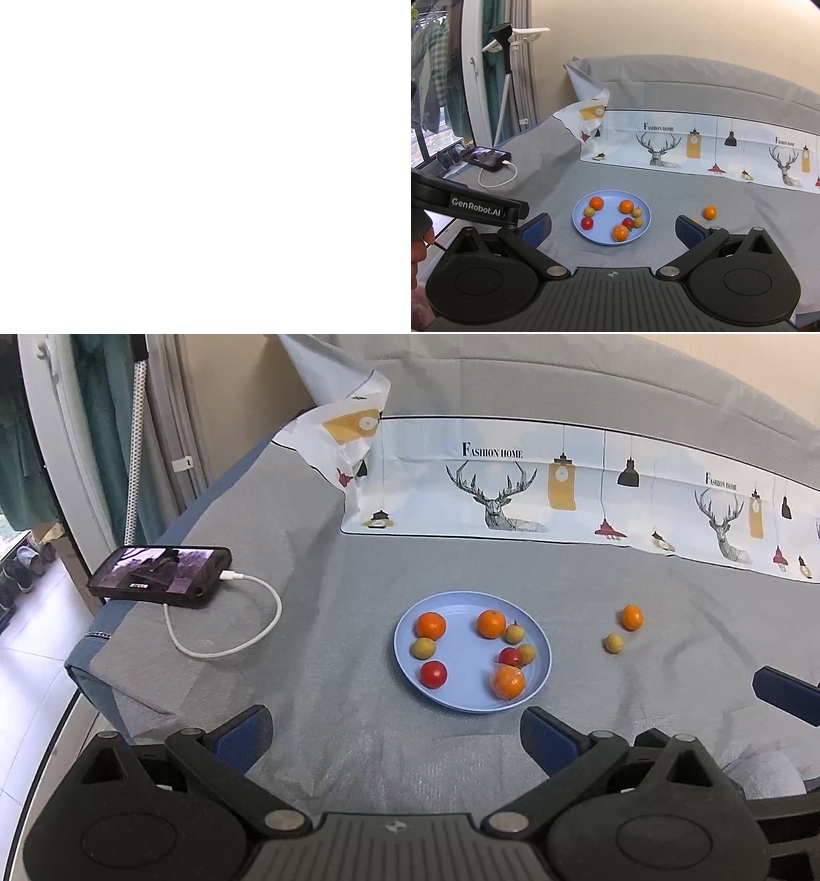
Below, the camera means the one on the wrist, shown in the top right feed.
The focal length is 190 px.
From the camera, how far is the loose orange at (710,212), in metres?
It's about 0.463 metres away.

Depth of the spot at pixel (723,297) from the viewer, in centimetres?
I'd say 4.0 centimetres.

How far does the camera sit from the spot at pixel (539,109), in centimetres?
115.6 centimetres from the camera.

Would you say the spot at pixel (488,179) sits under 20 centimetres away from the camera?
No

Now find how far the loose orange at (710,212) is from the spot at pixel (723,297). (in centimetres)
48.6 centimetres

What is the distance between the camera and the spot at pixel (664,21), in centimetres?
Close to 70.5 centimetres.

